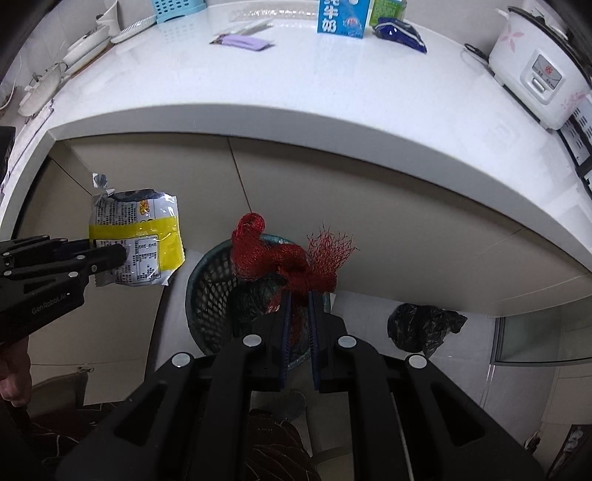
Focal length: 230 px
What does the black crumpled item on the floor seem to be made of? It seems to be made of thin plastic.
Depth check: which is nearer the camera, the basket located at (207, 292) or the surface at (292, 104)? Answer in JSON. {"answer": "surface at (292, 104)"}
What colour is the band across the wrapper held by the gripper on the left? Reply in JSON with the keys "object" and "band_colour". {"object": "wrapper", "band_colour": "yellow"}
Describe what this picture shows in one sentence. In a kitchen, a gripper on the left holds a silver and yellow wrapper while another gripper reaches towards a dark basket with a shiny red item at it, below a white counter with a rice cooker and a few packages on it.
